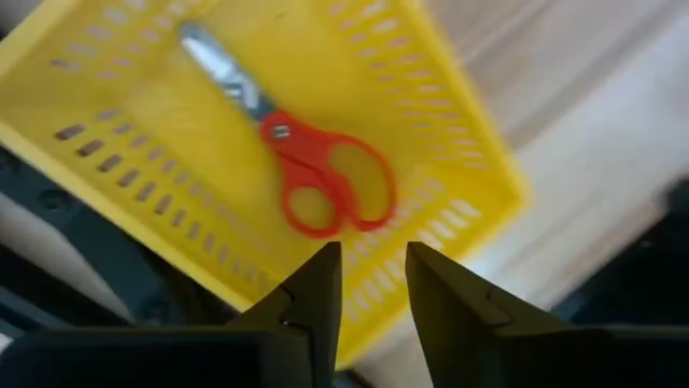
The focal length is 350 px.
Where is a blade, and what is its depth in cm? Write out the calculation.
Pixel: (213, 59)
Edges: (213, 81), (235, 60)
Size in pixels = √((235 - 213)² + (81 - 60)²) = 30 px
Physical size ≈ 1.3 cm
Distance from the camera = focal length · physical size / size in pixels = 350 · 1.3 / 30 = 15.2 cm
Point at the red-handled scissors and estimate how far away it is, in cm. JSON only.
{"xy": [303, 144], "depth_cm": 16.2}
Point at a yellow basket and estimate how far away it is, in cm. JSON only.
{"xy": [121, 122], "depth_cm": 13.5}
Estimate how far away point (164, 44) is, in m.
0.137
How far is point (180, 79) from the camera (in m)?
0.143
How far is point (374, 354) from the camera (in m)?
0.231
